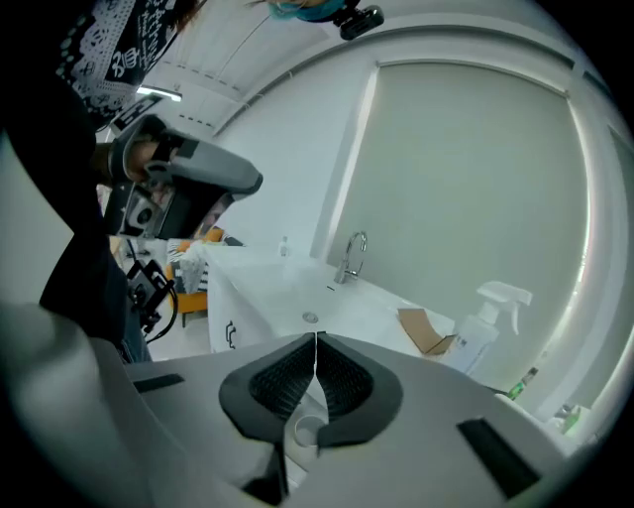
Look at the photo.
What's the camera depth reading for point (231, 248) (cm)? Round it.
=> It's 72 centimeters away.
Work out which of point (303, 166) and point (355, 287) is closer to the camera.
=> Point (355, 287), by the look of it.
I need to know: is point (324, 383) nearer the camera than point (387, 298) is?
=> yes
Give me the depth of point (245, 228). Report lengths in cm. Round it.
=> About 139 centimeters.
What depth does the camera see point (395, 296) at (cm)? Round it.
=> Around 59 centimeters.
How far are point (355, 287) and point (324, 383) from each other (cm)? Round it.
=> It comes to 61 centimeters.
